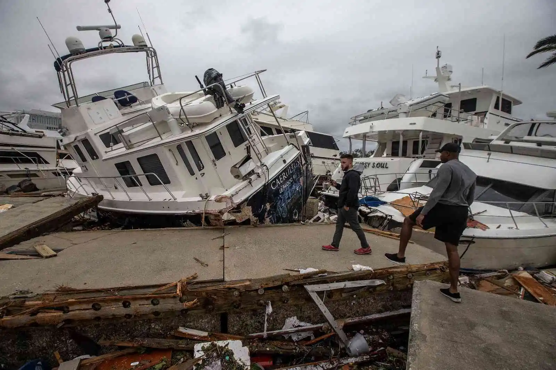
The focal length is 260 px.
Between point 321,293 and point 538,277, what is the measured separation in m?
4.62

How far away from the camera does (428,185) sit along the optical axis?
5648 mm

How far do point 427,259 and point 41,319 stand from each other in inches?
179

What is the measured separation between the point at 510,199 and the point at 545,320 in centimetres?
448

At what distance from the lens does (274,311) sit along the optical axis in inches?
121

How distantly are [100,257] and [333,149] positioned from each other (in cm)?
1836

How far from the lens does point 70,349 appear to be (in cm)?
275

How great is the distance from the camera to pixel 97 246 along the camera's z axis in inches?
161

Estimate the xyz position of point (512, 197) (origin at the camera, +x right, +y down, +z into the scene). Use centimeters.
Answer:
(539, 28, 588)

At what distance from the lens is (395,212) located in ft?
19.6

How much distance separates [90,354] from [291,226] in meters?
3.48

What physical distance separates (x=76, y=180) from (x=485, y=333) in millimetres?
10235

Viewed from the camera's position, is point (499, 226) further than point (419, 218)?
Yes

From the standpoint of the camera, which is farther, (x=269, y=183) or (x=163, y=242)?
(x=269, y=183)

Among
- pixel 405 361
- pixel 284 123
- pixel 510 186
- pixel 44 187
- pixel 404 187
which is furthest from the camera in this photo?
pixel 284 123

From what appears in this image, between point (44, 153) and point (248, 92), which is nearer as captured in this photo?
point (248, 92)

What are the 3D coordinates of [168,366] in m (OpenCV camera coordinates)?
(-1.12, 1.86, 2.63)

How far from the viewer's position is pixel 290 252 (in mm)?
3768

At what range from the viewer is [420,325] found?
2.41 metres

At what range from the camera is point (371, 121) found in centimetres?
1155

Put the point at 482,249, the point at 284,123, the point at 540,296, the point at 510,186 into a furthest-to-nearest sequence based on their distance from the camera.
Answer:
the point at 284,123
the point at 510,186
the point at 482,249
the point at 540,296

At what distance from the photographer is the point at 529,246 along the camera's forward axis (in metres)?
5.09

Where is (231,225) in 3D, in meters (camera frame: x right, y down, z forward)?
(-0.92, 0.80, 5.06)
